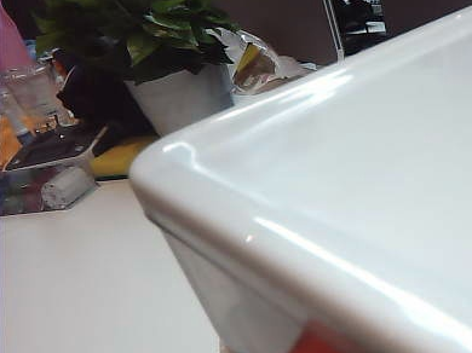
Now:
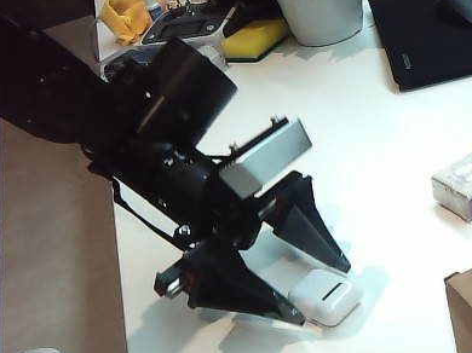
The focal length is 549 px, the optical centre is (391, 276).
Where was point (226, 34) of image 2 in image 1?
[96, 153]
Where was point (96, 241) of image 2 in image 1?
out of view
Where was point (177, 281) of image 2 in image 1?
out of view
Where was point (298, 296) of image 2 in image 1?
out of view
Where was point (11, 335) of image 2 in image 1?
out of view
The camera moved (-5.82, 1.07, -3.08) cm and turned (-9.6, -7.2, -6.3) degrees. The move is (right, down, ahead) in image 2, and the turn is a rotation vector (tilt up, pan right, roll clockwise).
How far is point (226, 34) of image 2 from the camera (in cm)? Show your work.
Same point in image 1: (96, 153)
Lens distortion: small
Corrected for the turn = (96, 153) rotated by (9.6, 7.2, 6.3) degrees = (186, 33)
Parallax in x = 186 - 226 = -40 px
Pixels from centre = 186 - 391 = -205 px
Depth = (focal length · move right - pixels from centre · move ahead) / parallax = (549 · (-5.82) - (-205) · (-3.08)) / (-40) = (-3195.18 - 631.4) / (-40) = -3826.58 / (-40) = 95.7 cm
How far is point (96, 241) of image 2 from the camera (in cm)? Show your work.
Same point in image 1: out of view, so can't triangulate
Depth ≈ 206.1 cm
